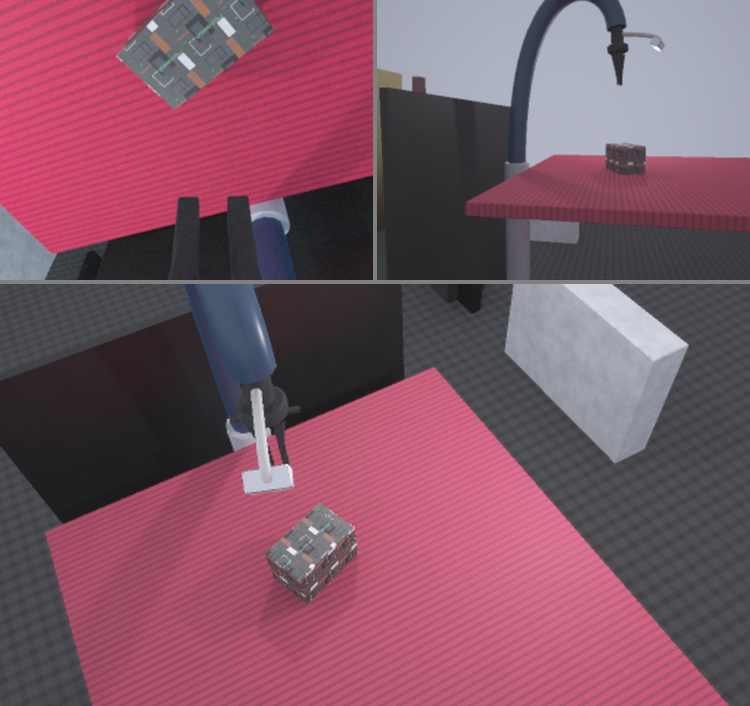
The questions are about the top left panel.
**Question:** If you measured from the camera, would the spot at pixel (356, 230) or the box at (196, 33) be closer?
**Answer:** The box at (196, 33)

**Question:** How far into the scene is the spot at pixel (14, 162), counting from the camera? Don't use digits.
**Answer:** Fifty-four centimetres

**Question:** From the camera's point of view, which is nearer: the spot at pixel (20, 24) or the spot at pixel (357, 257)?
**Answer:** The spot at pixel (20, 24)

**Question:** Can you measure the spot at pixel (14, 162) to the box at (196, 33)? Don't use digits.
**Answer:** Forty centimetres

